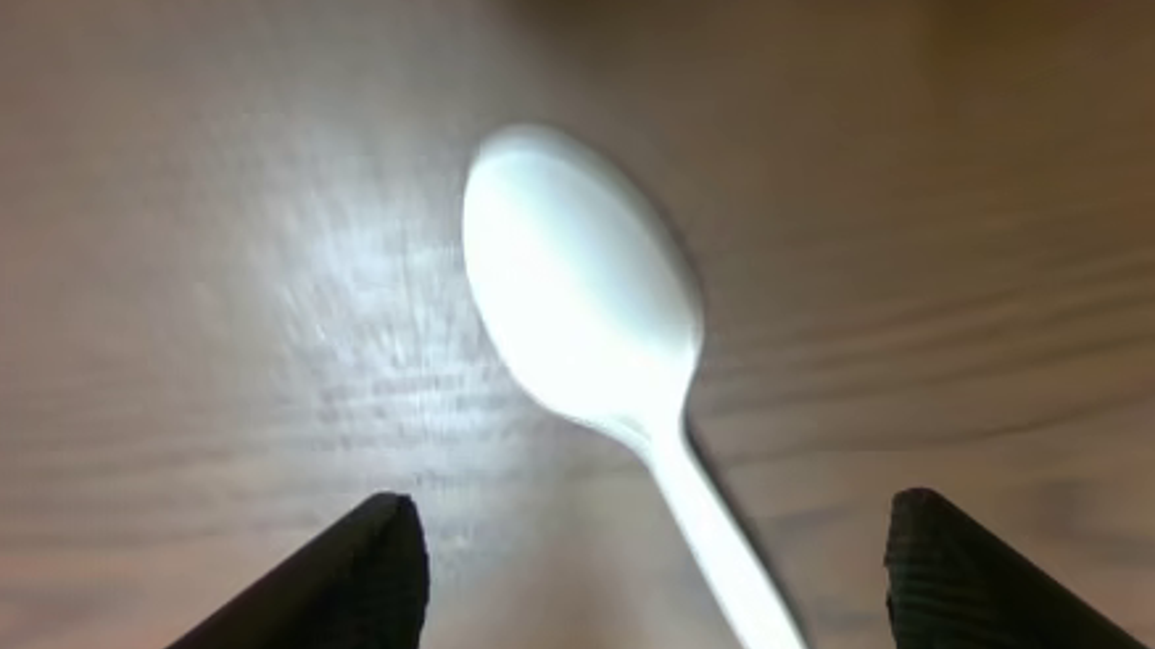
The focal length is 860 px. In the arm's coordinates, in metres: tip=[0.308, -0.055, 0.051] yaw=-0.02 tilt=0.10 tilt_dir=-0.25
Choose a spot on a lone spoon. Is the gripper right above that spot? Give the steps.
Lone spoon: pixel (584, 291)
Going straight down, the gripper lands at: (604, 266)
Error right in the image ≈ -0.004 m
Error up in the image ≈ -0.006 m
Image right, in the arm's axes = (cos(yaw), sin(yaw)) = (cos(-0.02), sin(-0.02)) = (1.000, -0.020)
Image up, in the arm's axes = (-sin(yaw), cos(yaw)) = (0.020, 1.000)
Move = error right × image right + error up × image up = -0.004 × (1.000, -0.020) + (-0.006) × (0.020, 1.000) = (-0.004, -0.006) m
New position = tip + move = (0.308, -0.055) + (-0.004, -0.006) = (0.304, -0.061) m
Distance to move = √((-0.004)² + (-0.006)²) = 0.007 m
Lined up (within 0.02 m)? 0.007 < 0.02, so yes
